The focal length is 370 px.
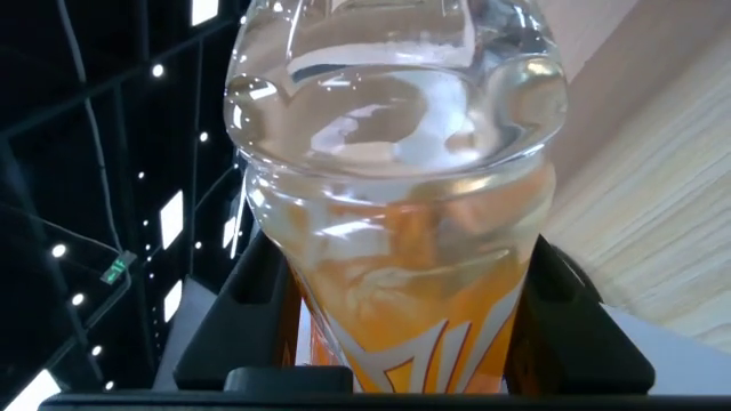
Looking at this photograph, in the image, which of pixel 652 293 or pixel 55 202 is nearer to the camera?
pixel 652 293

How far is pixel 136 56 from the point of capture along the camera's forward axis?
2.306m

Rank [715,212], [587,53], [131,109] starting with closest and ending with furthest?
[715,212] → [587,53] → [131,109]

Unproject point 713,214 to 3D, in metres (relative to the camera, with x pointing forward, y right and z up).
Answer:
(0.165, 0.156, -0.004)

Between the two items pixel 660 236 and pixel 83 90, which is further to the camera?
pixel 83 90

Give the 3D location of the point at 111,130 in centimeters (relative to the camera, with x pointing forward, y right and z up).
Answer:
(235.4, -159.8, 47.6)

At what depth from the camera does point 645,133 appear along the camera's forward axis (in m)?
0.223

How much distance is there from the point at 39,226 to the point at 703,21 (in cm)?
289.1

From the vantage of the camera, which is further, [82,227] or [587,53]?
[82,227]

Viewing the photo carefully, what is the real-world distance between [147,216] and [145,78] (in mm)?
1087

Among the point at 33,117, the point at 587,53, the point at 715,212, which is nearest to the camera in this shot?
the point at 715,212

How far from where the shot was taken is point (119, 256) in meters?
2.810

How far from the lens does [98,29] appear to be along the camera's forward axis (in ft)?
6.722

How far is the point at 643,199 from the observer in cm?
20.5

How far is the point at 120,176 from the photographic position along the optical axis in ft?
8.373

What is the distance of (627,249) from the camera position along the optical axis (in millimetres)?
204

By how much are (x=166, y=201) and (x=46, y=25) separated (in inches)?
58.91

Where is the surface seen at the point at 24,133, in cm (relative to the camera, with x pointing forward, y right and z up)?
(192.8, -176.0, 37.8)

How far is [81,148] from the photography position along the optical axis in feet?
7.303

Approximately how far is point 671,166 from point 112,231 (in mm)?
3173

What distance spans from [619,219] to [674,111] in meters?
0.067

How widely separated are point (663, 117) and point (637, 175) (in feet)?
0.121

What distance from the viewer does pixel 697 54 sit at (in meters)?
0.210
